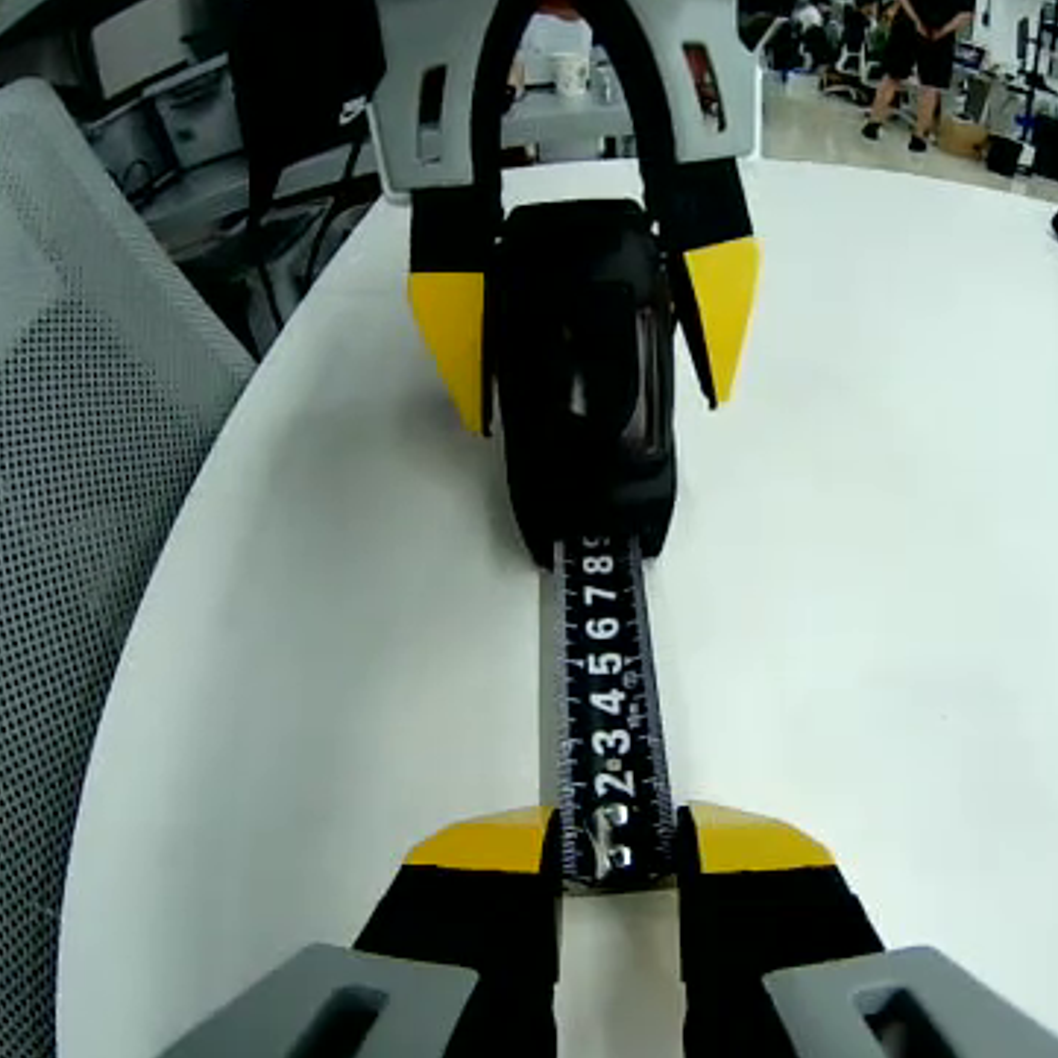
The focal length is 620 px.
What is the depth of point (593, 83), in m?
0.998
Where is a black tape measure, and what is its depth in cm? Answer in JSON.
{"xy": [613, 763], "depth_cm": 12.6}
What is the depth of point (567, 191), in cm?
40.1
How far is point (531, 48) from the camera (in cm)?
90.6
